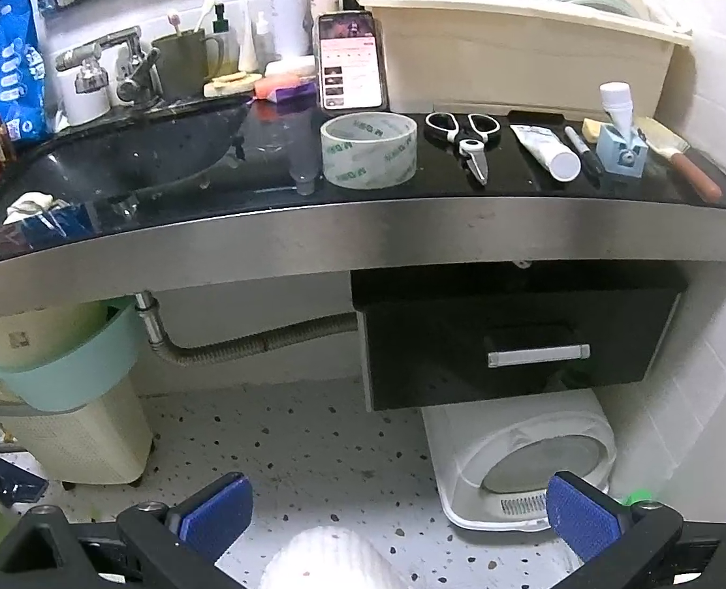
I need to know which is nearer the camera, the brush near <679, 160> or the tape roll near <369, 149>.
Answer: The tape roll
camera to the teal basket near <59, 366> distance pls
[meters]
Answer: 0.67 meters
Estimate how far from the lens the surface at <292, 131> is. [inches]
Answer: 22 inches
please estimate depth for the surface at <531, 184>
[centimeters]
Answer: 42 centimeters
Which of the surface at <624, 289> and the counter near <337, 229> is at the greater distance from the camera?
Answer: The surface at <624, 289>
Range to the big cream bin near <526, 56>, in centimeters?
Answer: 52 centimeters
